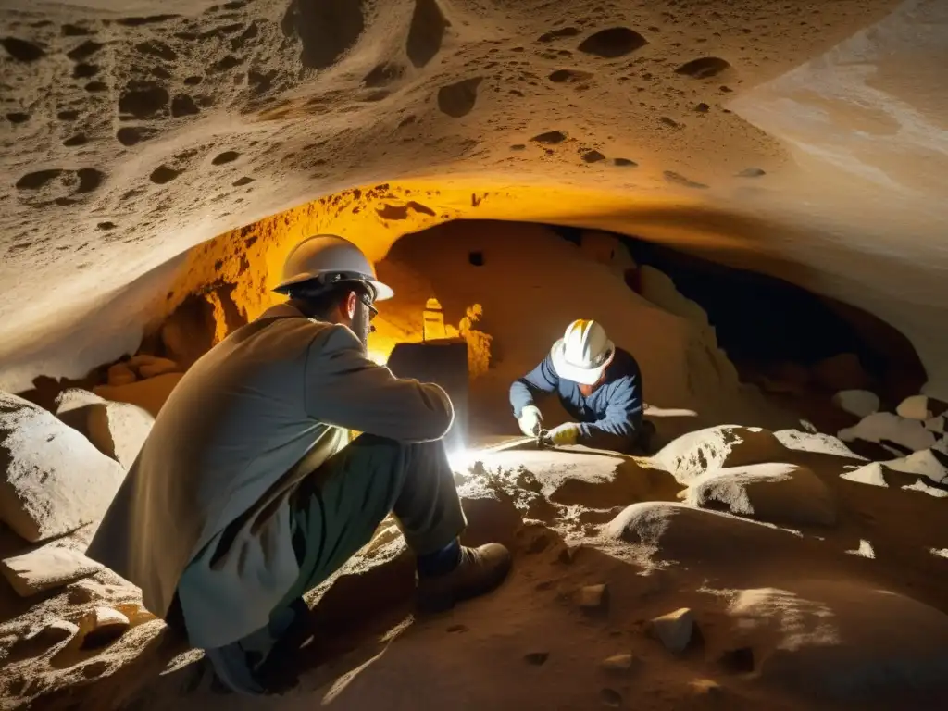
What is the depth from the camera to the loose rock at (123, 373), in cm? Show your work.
Edges: (107, 375), (136, 375)
Real size across the line of sight: about 21.0 cm
Apparent size = 136 - 107 = 29 px
Focal length: about 650 px
Depth = focal length * real size / apparent size = 650 * 21.0 / 29 = 470.7 cm
